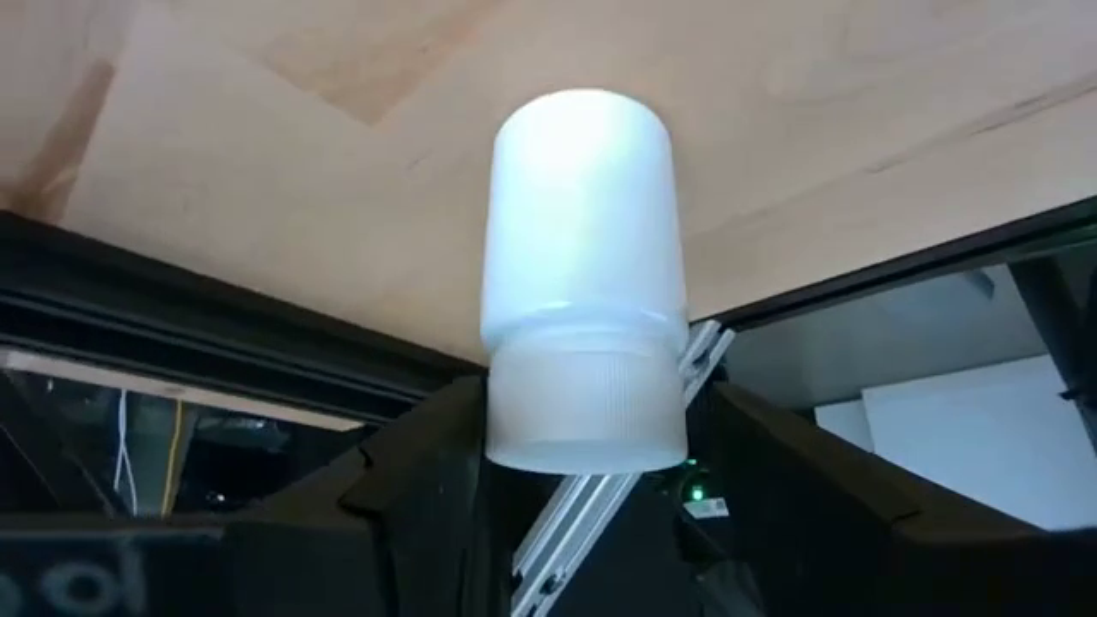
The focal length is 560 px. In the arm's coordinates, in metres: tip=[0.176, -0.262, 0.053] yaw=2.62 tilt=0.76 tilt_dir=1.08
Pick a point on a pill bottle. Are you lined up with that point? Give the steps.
Pill bottle: pixel (583, 281)
Spot straight below the gripper: (603, 410)
Gap right in the picture: about -0.004 m
Gap up in the picture: about 0.022 m
Picture right, in the arm's axes = (cos(yaw), sin(yaw)) = (cos(2.62), sin(2.62)) = (-0.867, 0.498)
Picture up, in the arm's axes = (-sin(yaw), cos(yaw)) = (-0.498, -0.867)
Move = gap right * picture right + gap up * picture up = -0.004 * (-0.867, 0.498) + 0.022 * (-0.498, -0.867) = (-0.007, -0.021) m
New position = tip + move = (0.176, -0.262) + (-0.007, -0.021) = (0.169, -0.283) m
Length of the move = sqrt((-0.007)^2 + (-0.021)^2) = 0.022 m
Lined up (within 0.02 m)? 0.022 >= 0.02, so no
